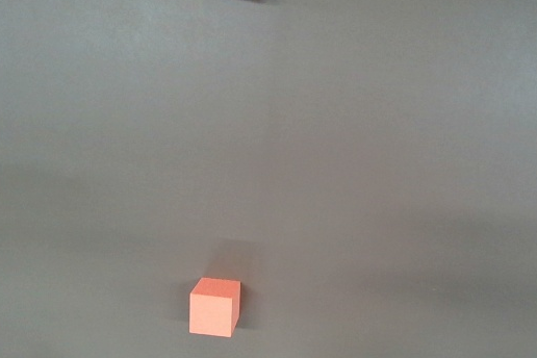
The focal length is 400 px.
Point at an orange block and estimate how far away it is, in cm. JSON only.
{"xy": [213, 298], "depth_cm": 56.3}
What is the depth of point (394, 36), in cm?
50.8
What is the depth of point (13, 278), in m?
0.628
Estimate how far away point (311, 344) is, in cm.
64.5
